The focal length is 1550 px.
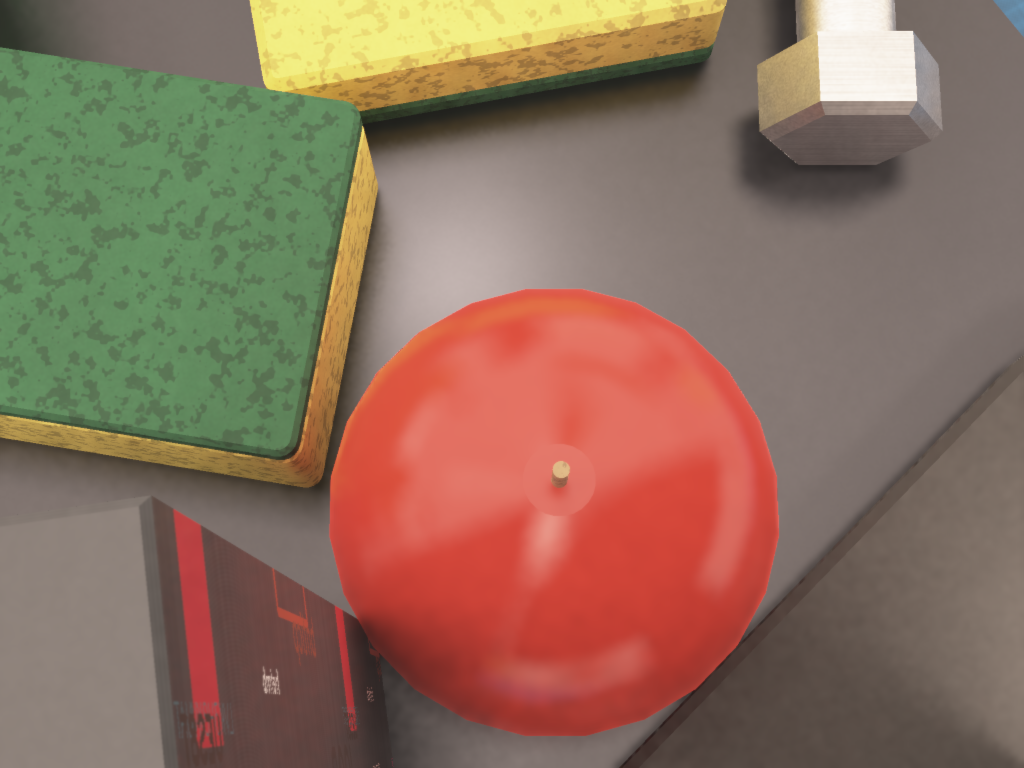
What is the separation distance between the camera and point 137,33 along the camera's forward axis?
1.069ft

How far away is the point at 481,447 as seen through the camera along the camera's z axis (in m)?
0.237

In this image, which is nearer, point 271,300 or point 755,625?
point 271,300

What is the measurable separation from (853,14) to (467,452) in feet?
0.413

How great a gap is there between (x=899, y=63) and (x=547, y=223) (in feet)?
0.248

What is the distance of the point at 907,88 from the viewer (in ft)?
0.951

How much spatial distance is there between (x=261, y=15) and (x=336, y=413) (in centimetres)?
7.9

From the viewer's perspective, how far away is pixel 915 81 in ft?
0.952

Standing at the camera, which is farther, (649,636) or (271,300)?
(271,300)

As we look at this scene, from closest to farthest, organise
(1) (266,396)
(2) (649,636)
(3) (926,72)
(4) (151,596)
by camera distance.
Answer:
(4) (151,596), (2) (649,636), (1) (266,396), (3) (926,72)

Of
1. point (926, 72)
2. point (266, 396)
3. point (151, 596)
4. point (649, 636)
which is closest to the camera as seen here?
point (151, 596)

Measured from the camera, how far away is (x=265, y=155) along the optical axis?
0.277m

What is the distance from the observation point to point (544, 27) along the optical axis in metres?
0.298

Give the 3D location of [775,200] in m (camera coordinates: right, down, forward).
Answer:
(0.054, -0.038, 0.318)

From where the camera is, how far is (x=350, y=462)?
25.3 cm

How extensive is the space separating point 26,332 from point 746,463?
126 millimetres

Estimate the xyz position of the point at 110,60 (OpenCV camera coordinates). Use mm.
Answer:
(-84, -68, 325)

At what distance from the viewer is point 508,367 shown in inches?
9.53

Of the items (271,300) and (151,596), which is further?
(271,300)

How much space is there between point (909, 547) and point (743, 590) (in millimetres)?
59

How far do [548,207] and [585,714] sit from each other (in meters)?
0.114

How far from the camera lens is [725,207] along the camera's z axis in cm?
31.8

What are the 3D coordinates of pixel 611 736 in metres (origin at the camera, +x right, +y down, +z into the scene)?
(0.019, 0.067, 0.296)
